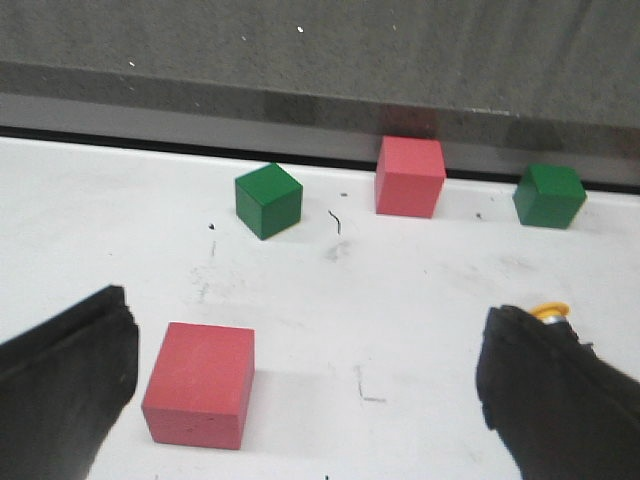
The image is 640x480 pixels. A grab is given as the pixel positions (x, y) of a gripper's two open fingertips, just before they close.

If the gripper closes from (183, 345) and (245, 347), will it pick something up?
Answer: No

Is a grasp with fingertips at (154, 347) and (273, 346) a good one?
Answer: Yes

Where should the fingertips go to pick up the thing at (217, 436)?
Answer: [[146, 381], [264, 392]]

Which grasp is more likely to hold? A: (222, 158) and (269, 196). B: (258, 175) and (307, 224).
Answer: B

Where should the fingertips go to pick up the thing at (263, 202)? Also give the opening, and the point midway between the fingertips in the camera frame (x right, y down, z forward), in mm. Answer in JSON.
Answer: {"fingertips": [[241, 224], [305, 198]], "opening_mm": 72, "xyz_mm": [-46, -7, 482]}

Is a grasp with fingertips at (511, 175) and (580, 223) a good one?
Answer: No

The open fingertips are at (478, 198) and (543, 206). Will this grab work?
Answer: No

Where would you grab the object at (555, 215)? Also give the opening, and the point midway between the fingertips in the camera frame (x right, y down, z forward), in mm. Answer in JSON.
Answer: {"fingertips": [[503, 197], [591, 214]], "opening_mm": 89, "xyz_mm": [238, -13, 519]}

